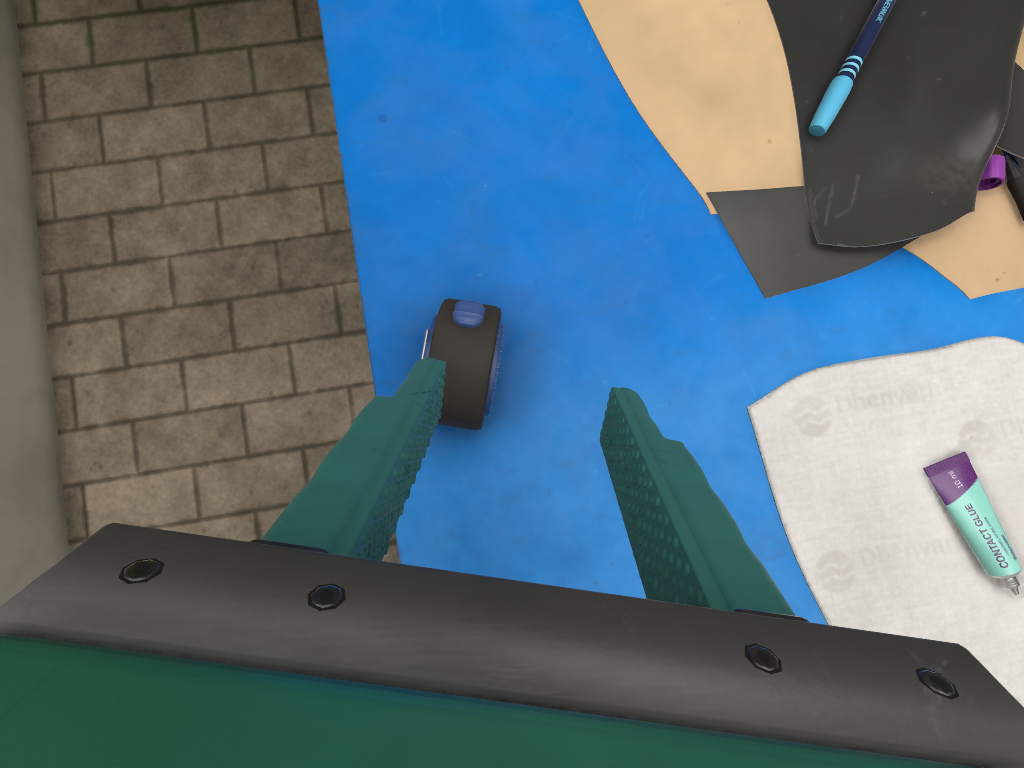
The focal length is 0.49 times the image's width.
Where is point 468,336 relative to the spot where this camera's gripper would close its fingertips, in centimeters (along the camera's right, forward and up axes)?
(-2.7, 5.1, 3.1)

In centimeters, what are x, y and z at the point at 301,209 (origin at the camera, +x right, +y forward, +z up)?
(-42.8, 106.0, 35.5)

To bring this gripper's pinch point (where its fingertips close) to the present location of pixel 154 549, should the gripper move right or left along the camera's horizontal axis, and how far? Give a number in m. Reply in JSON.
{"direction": "left", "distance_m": 0.054}

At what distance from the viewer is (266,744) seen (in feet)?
0.162

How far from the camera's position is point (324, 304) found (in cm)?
104.6

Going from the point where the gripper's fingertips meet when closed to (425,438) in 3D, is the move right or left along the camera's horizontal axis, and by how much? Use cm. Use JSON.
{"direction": "left", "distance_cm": 3.4}

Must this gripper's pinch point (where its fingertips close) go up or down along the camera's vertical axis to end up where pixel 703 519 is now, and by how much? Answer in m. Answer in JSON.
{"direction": "down", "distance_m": 0.024}

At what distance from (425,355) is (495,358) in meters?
0.035

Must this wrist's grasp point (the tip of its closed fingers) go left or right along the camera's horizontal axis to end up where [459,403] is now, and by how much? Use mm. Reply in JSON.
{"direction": "left", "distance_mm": 32}

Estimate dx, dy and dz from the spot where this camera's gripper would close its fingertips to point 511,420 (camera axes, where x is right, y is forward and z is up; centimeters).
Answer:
(-0.5, 11.5, -1.6)

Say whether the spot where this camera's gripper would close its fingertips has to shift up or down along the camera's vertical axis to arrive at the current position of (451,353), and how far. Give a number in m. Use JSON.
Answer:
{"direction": "up", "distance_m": 0.022}

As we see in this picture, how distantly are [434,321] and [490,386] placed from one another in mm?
45

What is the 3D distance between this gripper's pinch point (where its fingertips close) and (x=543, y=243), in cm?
15.8

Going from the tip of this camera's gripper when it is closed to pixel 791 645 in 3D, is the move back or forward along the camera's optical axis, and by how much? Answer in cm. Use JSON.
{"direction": "back", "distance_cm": 13.5}

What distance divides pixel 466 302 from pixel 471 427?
0.225 feet

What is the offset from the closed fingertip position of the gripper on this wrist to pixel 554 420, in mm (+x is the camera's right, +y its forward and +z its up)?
(21, 116, -16)

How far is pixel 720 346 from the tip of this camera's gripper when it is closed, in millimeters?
180

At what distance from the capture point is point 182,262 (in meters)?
1.042

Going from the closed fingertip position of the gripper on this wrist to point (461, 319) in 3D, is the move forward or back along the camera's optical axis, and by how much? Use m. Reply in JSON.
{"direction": "forward", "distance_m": 0.050}

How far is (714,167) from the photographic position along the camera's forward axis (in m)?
0.340
